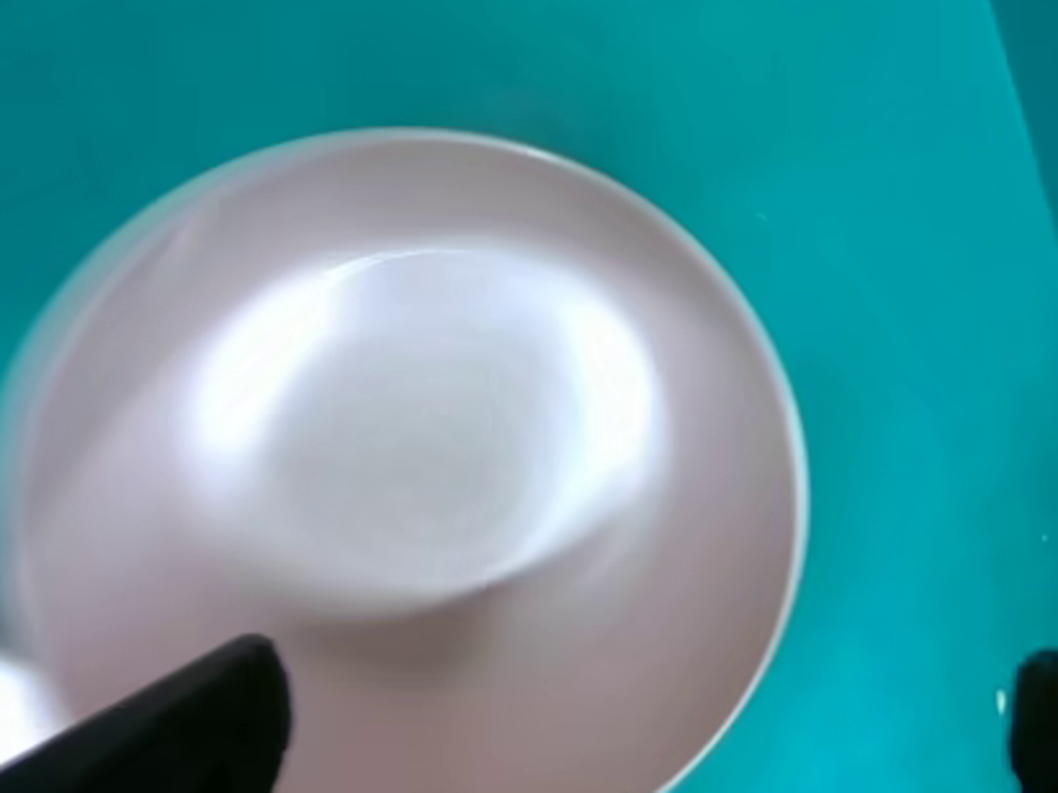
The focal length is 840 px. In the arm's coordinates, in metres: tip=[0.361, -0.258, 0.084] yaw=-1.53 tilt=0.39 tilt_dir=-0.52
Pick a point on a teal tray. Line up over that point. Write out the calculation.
Teal tray: pixel (837, 83)
Going straight down, the gripper lands at: (565, 496)
Error right in the image ≈ 0.059 m
Error up in the image ≈ 0.087 m
Image right, in the arm's axes = (cos(yaw), sin(yaw)) = (cos(-1.53), sin(-1.53)) = (0.041, -0.999)
Image up, in the arm's axes = (-sin(yaw), cos(yaw)) = (0.999, 0.041)
Move = error right * image right + error up * image up = 0.059 * (0.041, -0.999) + 0.087 * (0.999, 0.041) = (0.089, -0.055) m
Target = tip + move = (0.361, -0.258) + (0.089, -0.055) = (0.450, -0.313) m
Distance to move = sqrt(0.089^2 + (-0.055)^2) = 0.105 m
Lined up before the move (within 0.02 m)? 0.105 >= 0.02, so no
